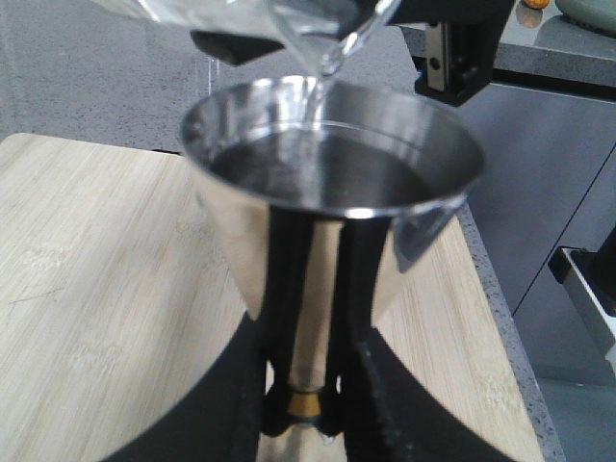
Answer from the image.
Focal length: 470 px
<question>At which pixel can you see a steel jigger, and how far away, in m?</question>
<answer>[328, 192], 0.112 metres</answer>
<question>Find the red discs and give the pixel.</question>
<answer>no red discs in view</answer>
